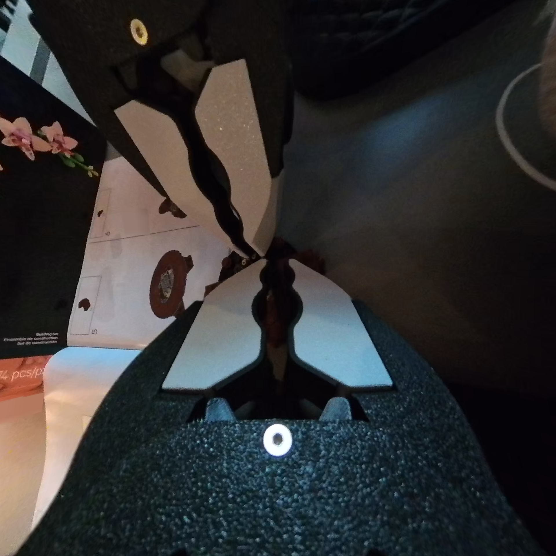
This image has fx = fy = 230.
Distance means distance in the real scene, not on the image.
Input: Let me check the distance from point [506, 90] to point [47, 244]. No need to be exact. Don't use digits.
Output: thirty-five centimetres
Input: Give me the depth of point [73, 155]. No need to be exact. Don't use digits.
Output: twenty-three centimetres
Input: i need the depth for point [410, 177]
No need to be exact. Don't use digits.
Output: fourteen centimetres
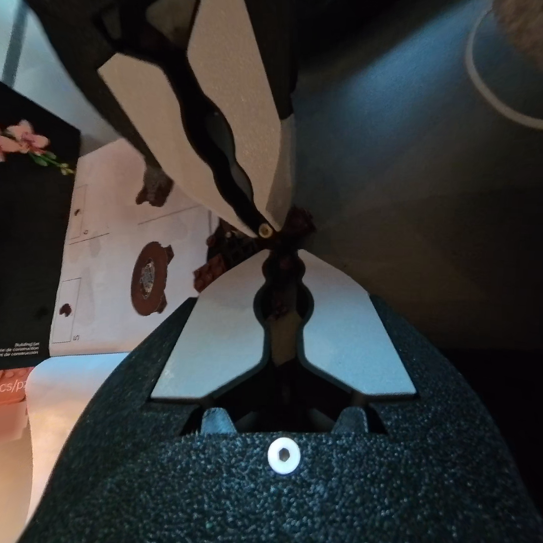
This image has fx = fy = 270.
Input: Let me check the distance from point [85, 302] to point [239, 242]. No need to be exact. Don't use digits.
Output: sixteen centimetres
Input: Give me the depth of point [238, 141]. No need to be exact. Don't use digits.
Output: eleven centimetres
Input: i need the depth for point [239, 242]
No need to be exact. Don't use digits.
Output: sixteen centimetres
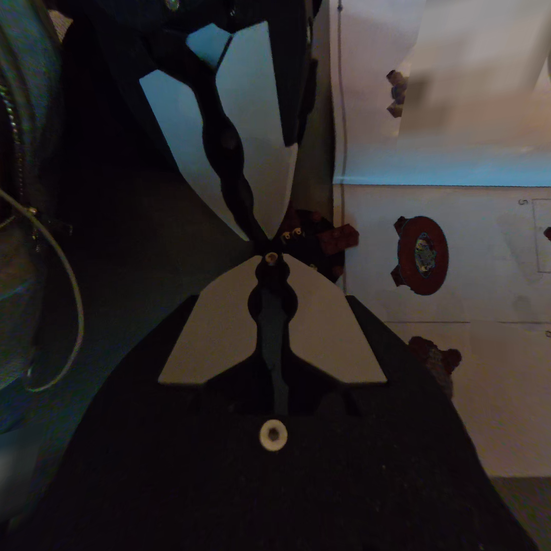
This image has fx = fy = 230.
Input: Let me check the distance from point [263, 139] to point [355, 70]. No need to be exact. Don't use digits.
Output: fifteen centimetres
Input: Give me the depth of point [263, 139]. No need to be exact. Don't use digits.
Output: eleven centimetres
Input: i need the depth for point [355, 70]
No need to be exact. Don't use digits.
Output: nineteen centimetres
